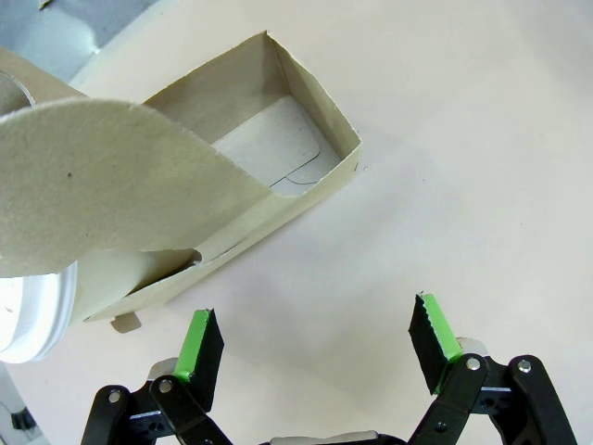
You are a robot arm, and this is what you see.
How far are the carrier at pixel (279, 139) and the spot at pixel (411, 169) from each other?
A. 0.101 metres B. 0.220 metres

A

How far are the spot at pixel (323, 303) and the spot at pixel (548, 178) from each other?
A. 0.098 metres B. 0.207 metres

B

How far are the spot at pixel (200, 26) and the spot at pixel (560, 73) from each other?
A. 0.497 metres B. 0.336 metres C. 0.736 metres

B

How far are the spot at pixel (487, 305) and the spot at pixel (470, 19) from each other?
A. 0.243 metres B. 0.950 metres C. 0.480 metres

A

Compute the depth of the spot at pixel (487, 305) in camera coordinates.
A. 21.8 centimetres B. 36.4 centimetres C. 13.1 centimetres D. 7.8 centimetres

A

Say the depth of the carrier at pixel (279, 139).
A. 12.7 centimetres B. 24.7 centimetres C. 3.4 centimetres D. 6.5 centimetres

B

